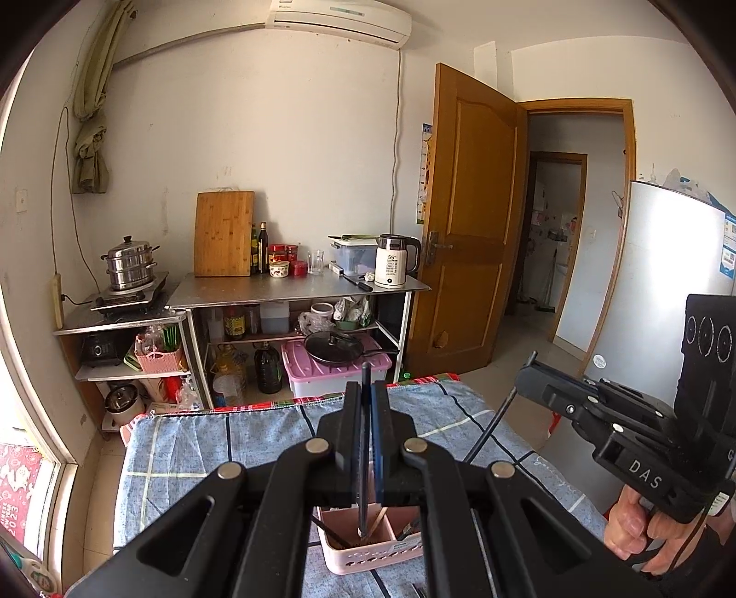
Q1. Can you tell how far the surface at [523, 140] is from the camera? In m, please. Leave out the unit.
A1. 1.37

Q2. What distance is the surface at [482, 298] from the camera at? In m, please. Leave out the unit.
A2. 1.73

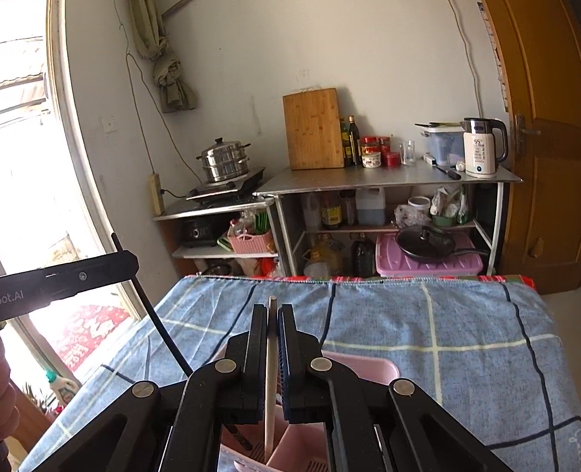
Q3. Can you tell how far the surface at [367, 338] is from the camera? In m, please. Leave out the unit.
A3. 0.36

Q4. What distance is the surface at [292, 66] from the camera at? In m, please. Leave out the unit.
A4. 1.27

